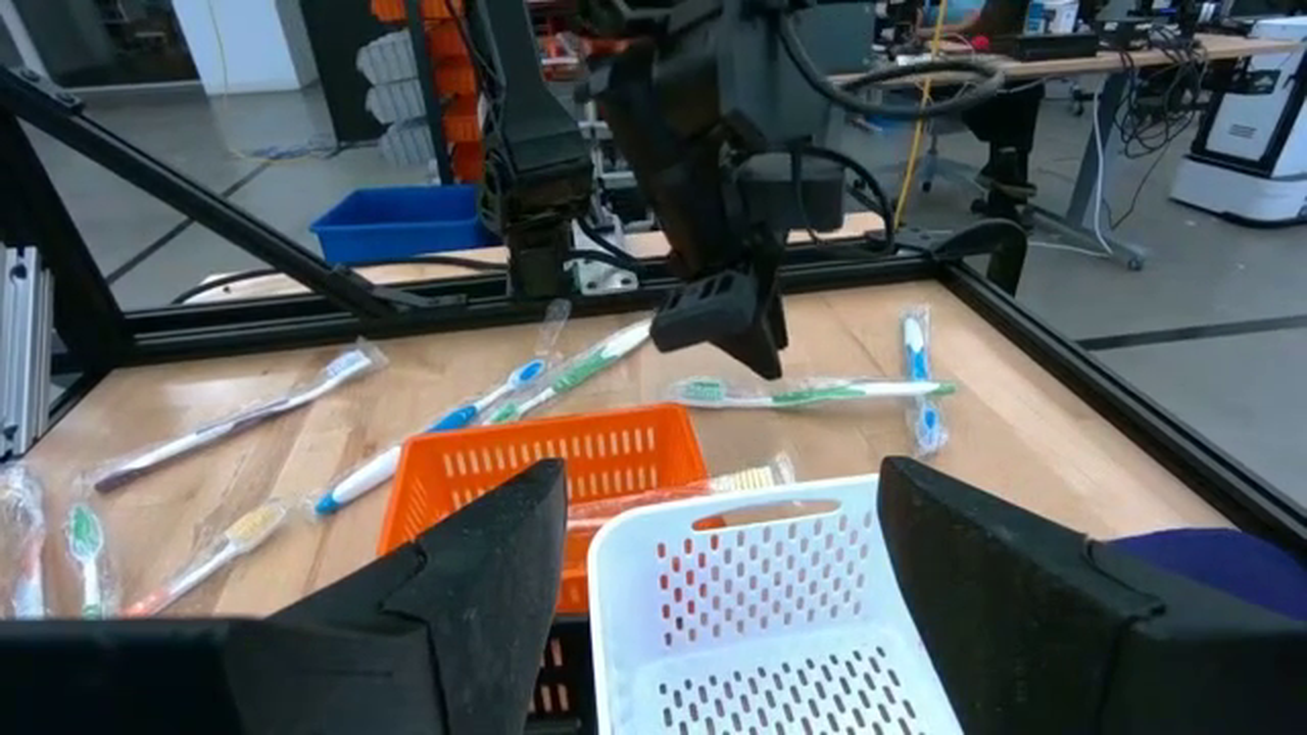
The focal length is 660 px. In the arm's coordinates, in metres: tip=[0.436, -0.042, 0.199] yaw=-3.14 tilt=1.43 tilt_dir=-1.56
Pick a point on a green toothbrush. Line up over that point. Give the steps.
Green toothbrush: at (615, 348)
Spot straight below the gripper: below the image
Error right in the image ≈ -0.054 m
Error up in the image ≈ 0.377 m
Image right, in the arm's axes = (cos(yaw), sin(yaw)) = (cos(-3.14), sin(-3.14)) = (-1.000, -0.002)
Image up, in the arm's axes = (-sin(yaw), cos(yaw)) = (0.002, -1.000)
Move = error right · image right + error up · image up = -0.054 · (-1.000, -0.002) + 0.377 · (0.002, -1.000) = (0.055, -0.377) m
Goal = tip + move = (0.436, -0.042) + (0.055, -0.377) = (0.491, -0.419) m
Length of the move = √(0.055² + (-0.377)²) = 0.381 m
Lined up already (within 0.02 m)? 0.381 ≥ 0.02, so no
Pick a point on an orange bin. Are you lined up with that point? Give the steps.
Orange bin: at (627, 448)
Spot straight below the gripper: below the image
Error right in the image ≈ -0.036 m
Error up in the image ≈ 0.216 m
Image right, in the arm's axes = (cos(yaw), sin(yaw)) = (cos(-3.14), sin(-3.14)) = (-1.000, -0.002)
Image up, in the arm's axes = (-sin(yaw), cos(yaw)) = (0.002, -1.000)
Move = error right · image right + error up · image up = -0.036 · (-1.000, -0.002) + 0.216 · (0.002, -1.000) = (0.036, -0.216) m
Goal = tip + move = (0.436, -0.042) + (0.036, -0.216) = (0.472, -0.258) m
Length of the move = √(0.036² + (-0.216)²) = 0.219 m
Lined up (within 0.02 m)? 0.219 ≥ 0.02, so no
